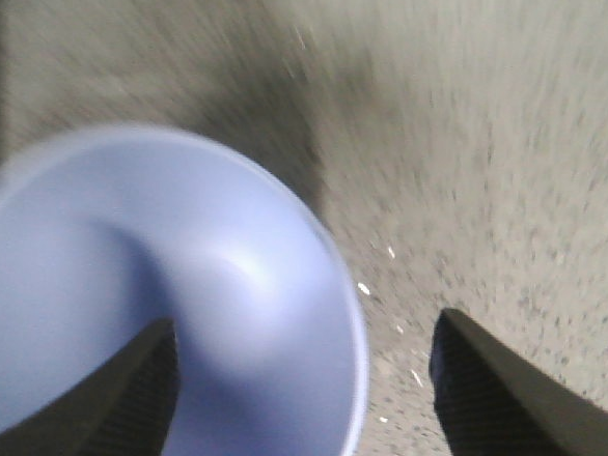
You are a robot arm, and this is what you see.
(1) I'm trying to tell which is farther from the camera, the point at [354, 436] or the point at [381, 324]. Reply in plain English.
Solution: Of the point at [354, 436] and the point at [381, 324], the more distant from the viewpoint is the point at [381, 324].
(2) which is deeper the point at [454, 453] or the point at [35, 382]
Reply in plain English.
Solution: As for the point at [454, 453] and the point at [35, 382], the farther away is the point at [35, 382].
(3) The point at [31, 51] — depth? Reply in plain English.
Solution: The point at [31, 51] is at a depth of 25.6 centimetres.
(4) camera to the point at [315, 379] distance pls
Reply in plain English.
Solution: The z-distance from the camera to the point at [315, 379] is 19.2 centimetres.
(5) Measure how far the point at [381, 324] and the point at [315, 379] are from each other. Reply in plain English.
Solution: The straight-line distance between the point at [381, 324] and the point at [315, 379] is 5.1 centimetres.
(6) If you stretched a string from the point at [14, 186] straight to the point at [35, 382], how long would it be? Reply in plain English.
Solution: distance from the point at [14, 186] to the point at [35, 382] is roughly 7.0 centimetres
